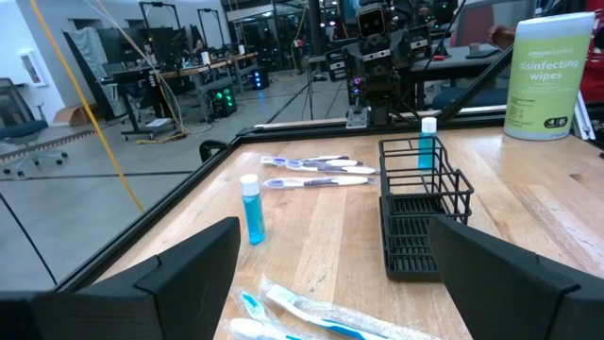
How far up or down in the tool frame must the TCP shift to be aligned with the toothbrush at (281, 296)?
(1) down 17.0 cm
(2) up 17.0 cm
1
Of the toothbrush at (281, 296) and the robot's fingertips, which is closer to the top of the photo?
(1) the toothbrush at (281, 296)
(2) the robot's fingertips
2
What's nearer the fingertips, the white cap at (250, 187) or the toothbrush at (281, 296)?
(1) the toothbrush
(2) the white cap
1
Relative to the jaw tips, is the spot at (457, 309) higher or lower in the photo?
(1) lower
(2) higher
1
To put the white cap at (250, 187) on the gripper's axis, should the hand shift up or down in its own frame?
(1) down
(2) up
1
